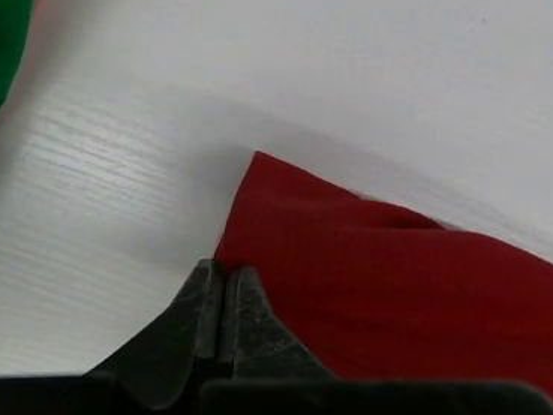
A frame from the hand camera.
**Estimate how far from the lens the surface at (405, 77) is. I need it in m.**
About 0.236 m from the camera.

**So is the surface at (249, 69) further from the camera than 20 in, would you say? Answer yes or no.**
no

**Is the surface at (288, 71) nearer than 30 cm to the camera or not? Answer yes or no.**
yes

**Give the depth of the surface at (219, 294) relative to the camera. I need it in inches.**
Estimated at 4.6 in.

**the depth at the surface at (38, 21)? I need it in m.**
Around 0.218 m.

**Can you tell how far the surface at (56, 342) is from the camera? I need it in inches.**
I'd estimate 8.9 in.

